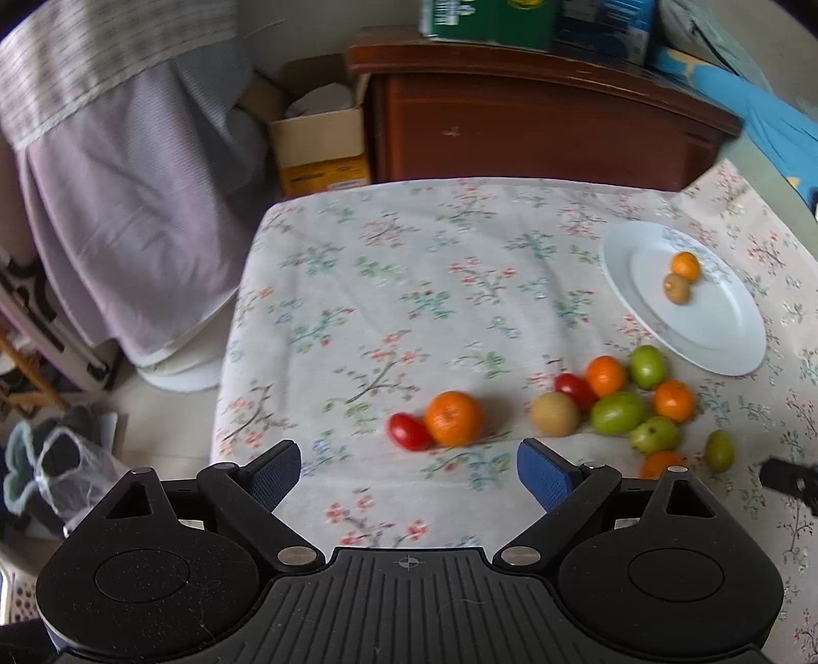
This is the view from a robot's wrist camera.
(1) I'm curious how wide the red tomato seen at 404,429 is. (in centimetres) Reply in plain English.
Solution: roughly 1.8 centimetres
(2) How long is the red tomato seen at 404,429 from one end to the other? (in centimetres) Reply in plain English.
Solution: I make the red tomato seen at 404,429 about 2.8 centimetres.
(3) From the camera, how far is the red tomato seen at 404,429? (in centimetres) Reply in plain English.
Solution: The depth is 21.5 centimetres.
